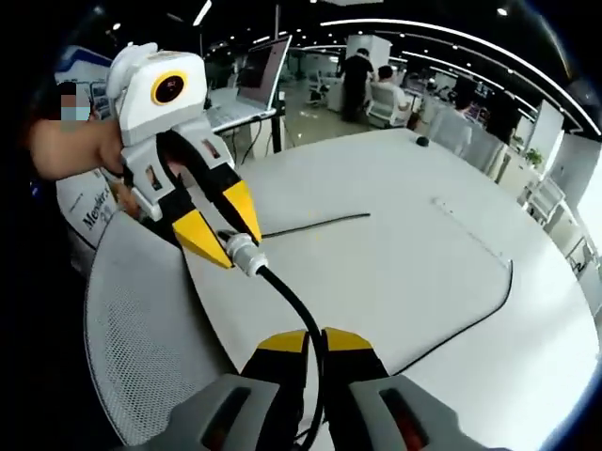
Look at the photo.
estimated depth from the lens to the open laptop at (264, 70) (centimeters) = 44.3
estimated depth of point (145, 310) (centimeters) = 18.9
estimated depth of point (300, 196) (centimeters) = 45.2
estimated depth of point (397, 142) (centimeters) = 75.3
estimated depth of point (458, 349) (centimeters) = 21.6
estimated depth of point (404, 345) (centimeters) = 23.5
